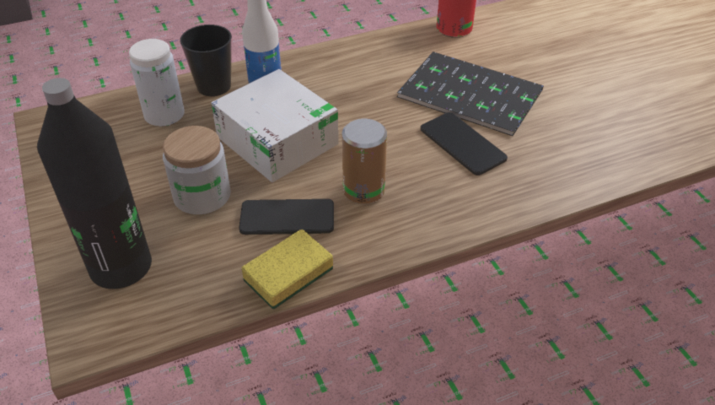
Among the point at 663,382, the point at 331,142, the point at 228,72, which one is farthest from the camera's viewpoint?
the point at 663,382

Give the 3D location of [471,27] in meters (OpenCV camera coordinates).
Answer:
(0.230, -0.353, 1.443)

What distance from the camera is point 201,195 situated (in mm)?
1058

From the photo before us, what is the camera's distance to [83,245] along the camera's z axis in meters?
0.934

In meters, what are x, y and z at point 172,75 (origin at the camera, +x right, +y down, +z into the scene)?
(-0.307, -0.210, 1.186)

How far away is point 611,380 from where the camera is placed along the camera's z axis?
71.23 inches

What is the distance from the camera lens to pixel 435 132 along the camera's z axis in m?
1.219

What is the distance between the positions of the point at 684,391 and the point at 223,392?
114.9 cm

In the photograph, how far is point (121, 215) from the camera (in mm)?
916

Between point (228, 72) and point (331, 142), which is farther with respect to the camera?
point (228, 72)

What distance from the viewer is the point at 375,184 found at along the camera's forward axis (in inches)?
42.54

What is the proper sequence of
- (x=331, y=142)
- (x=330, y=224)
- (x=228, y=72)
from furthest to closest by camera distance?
(x=228, y=72) → (x=331, y=142) → (x=330, y=224)

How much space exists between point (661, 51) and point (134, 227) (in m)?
1.060

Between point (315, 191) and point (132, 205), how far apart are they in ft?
0.979

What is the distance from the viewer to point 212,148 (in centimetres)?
103.3

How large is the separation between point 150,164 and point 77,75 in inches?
69.60

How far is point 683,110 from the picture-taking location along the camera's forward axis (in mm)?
1279

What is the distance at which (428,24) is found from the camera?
1477 mm

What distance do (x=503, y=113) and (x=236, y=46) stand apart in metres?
1.840

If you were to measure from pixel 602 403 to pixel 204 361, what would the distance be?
1004 mm

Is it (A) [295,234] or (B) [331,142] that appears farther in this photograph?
(B) [331,142]

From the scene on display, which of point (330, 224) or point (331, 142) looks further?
point (331, 142)

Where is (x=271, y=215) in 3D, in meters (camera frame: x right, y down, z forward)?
(-0.129, 0.020, 1.080)
